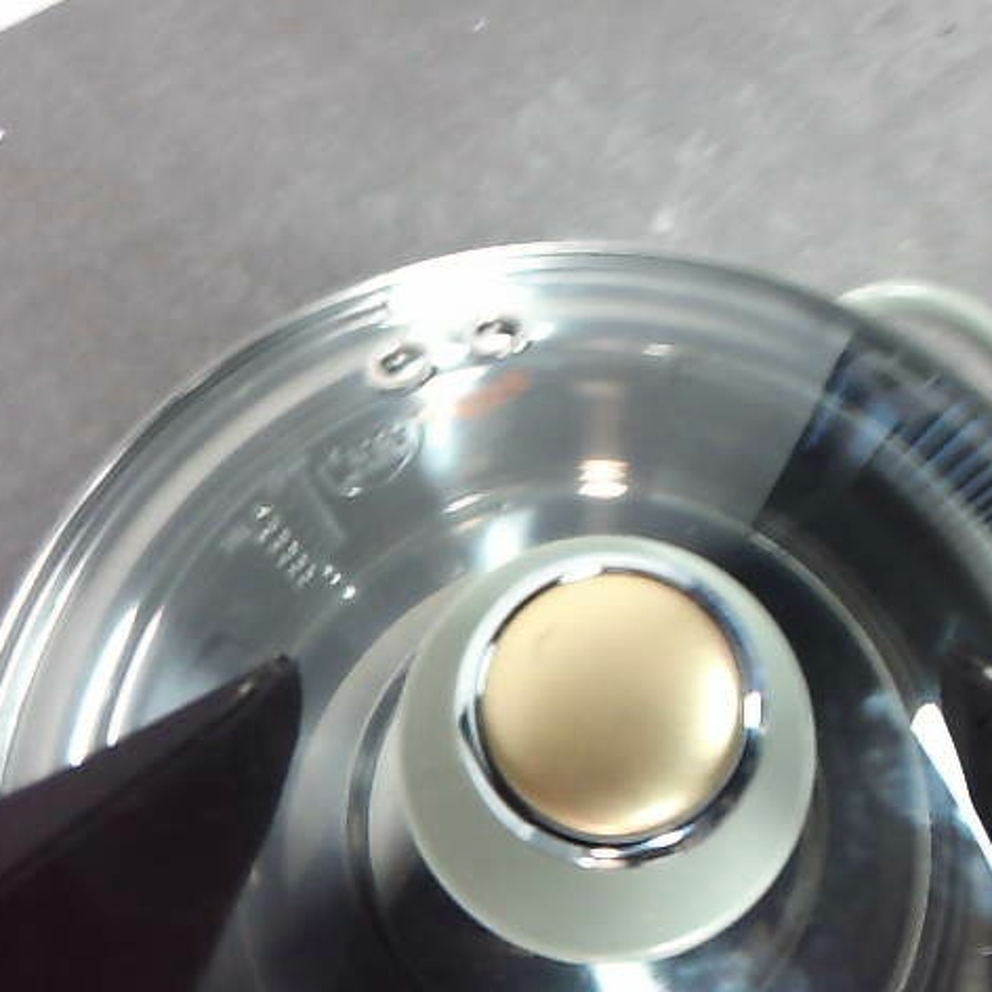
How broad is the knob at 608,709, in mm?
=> 38 mm
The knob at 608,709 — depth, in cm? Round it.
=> 14 cm
